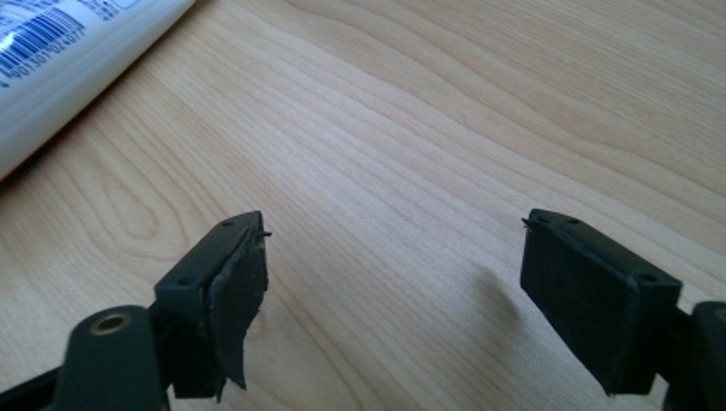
pixel (x=439, y=184) camera range - 12.9 cm
pixel (x=341, y=322) z distance from camera - 10.8 cm
depth to pixel (x=355, y=173) - 13.1 cm
